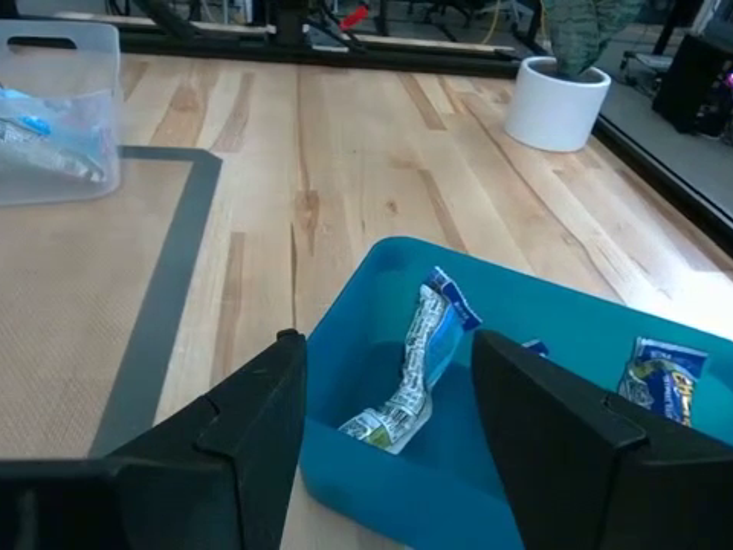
How should I move — left/right, up/down — so the gripper aims at the teal bin at 422,495?

1.4 cm to the right, 7.9 cm down

Does the TCP fall short of the teal bin at 422,495 after 3 cm along its heading? Write 1 for yes and 0 for no.

1

